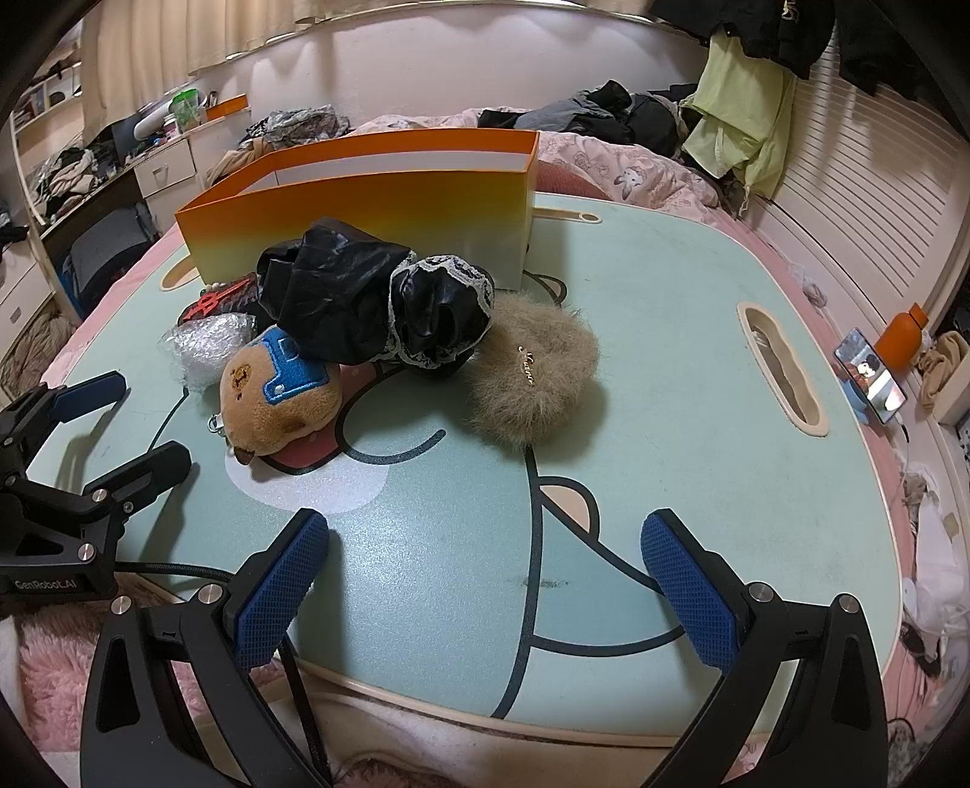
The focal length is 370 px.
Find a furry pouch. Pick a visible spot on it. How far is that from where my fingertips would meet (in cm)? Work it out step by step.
Where the fingertips would meet: pixel (486, 510), depth ≈ 12.9 cm
Furry pouch: pixel (537, 357), depth ≈ 12.2 cm
Ahead = object depth - fingertip depth = 12.2 - 12.9 = -0.7 cm
Right of the fingertips ≈ 1.7 cm
Down from the fingertips ≈ -5.3 cm
Straight-line distance = √(ahead² + right² + down²) = √((-0.7)² + 1.7² + (-5.3)²) = 5.6 cm
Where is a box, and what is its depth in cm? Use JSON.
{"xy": [425, 190], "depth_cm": 14.8}
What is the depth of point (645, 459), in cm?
12.9
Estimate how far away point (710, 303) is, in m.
0.196
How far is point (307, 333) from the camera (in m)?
0.110
